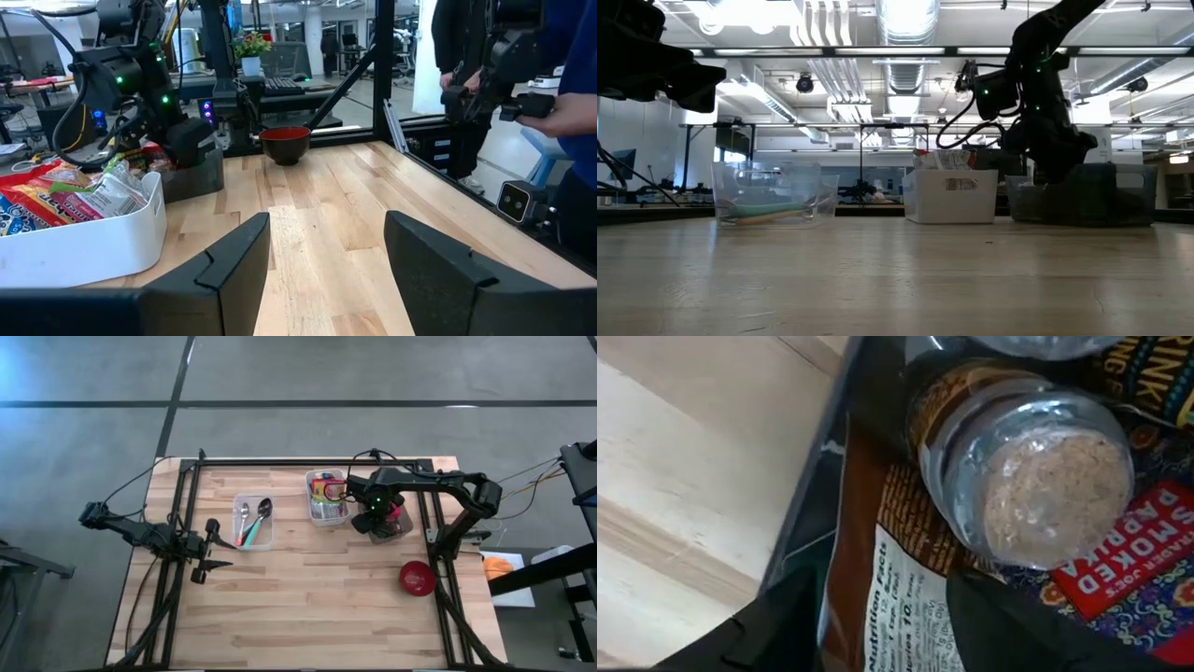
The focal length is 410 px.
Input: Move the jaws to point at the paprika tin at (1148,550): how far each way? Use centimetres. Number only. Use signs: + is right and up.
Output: [+5.4, +1.9]
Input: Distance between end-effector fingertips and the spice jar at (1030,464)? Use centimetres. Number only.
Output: 5.1
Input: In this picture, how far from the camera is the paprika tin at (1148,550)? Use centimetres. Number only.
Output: 8.6
